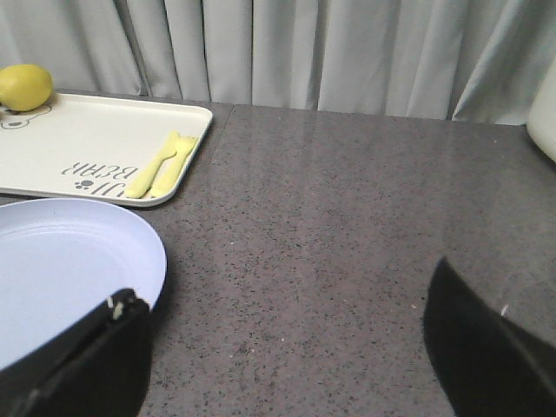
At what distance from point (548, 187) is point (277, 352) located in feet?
1.44

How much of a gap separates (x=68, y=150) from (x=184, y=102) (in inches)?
8.83

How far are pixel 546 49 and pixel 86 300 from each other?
703 millimetres

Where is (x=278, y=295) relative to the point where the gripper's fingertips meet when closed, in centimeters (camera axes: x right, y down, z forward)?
(0.0, 5.4, 26.0)

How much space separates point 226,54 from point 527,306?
0.54 m

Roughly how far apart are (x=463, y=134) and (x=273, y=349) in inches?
19.87

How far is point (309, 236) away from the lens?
447mm

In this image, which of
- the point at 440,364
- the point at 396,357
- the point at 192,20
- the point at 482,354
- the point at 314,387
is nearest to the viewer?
the point at 482,354

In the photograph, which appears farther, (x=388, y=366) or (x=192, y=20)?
(x=192, y=20)

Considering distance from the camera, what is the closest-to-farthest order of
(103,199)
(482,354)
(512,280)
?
(482,354) < (512,280) < (103,199)

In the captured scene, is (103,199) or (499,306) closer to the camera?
(499,306)

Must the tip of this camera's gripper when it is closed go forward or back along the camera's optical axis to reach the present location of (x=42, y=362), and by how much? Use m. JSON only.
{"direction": "back", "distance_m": 0.038}

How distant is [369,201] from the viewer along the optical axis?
0.51 meters

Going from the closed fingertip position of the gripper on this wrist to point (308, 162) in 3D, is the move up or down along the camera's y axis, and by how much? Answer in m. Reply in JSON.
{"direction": "up", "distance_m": 0.080}

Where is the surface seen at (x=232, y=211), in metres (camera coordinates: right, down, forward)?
(-0.048, 0.015, 0.476)

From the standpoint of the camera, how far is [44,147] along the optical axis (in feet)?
1.86

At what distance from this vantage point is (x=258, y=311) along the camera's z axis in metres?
0.36

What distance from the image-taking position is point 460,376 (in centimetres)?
9.6

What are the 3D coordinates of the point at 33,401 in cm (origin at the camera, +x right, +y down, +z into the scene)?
(-3.8, 3.2, 6.7)

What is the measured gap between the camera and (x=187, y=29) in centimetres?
66.9

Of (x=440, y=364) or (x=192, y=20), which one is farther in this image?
(x=192, y=20)

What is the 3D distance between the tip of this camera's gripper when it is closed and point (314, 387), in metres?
0.22

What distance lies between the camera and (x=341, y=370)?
1.051 feet

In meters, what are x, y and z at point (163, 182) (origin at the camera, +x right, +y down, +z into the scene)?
(-0.129, -0.018, 0.497)

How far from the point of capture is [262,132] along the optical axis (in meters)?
0.64

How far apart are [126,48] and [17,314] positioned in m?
0.48

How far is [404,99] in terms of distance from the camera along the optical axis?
0.70m
